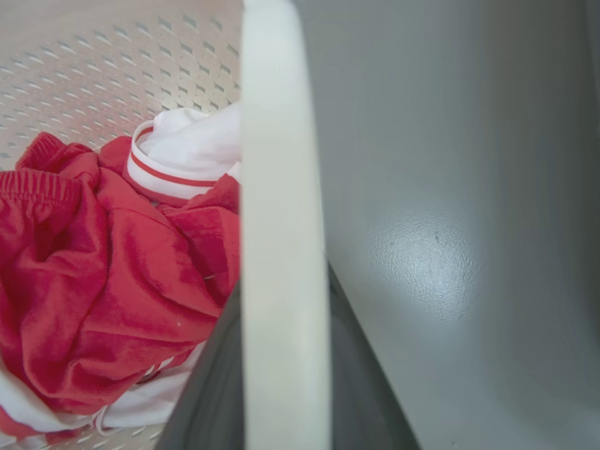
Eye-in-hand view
> Find any clothes and give the pixel.
(82, 280)
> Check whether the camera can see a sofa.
no
> Pixel (408, 160) is less than 23 centimeters from camera, true?
yes
